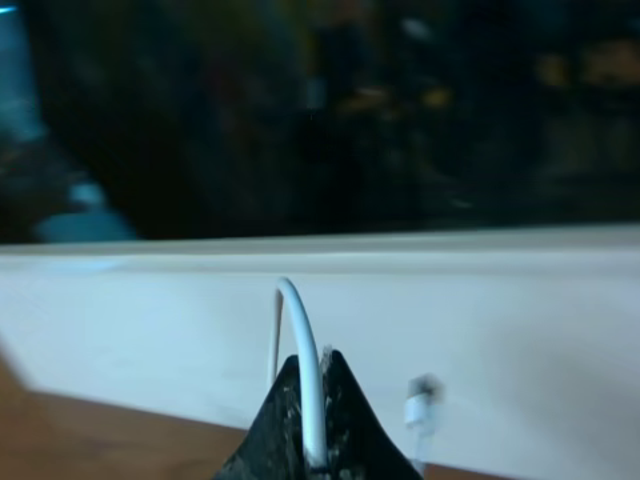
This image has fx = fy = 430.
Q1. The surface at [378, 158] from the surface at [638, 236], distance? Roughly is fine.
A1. 0.34 m

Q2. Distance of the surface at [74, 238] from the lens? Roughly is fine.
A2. 0.84 m

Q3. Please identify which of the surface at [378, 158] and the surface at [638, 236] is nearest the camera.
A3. The surface at [638, 236]

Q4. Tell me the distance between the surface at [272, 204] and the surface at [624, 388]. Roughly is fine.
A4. 0.53 m

